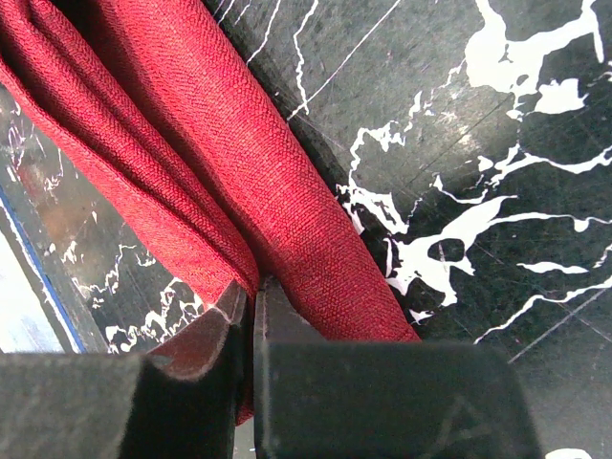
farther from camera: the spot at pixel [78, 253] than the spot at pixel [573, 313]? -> Yes
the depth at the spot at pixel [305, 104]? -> 11.9 centimeters
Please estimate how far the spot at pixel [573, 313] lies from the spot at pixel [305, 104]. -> 8.3 centimeters
